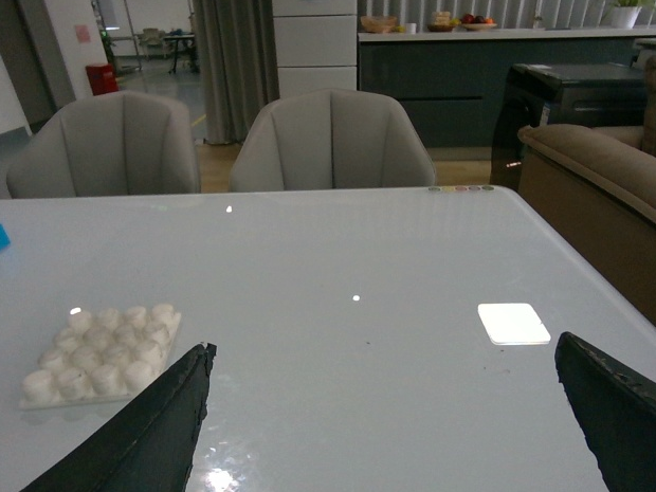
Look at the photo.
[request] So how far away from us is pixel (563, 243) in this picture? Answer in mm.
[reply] 682
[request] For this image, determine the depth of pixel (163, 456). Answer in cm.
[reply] 7.7
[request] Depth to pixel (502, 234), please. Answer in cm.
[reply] 71.3
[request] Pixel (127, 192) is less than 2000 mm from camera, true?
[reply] yes
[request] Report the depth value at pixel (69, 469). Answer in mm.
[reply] 63
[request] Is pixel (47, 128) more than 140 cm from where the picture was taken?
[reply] no
